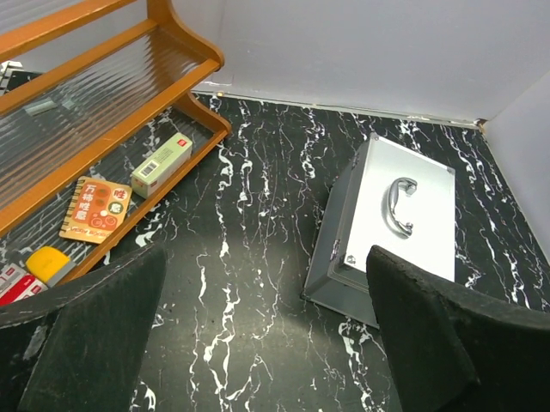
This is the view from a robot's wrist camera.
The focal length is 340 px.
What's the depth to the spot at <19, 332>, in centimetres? Estimated at 6.2 centimetres.
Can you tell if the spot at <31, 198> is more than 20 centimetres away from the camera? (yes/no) Yes.
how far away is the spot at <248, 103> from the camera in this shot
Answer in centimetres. I'd estimate 73.8 centimetres.
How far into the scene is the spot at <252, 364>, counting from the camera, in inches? Approximately 18.9 inches.
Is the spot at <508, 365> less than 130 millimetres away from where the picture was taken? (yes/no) Yes.
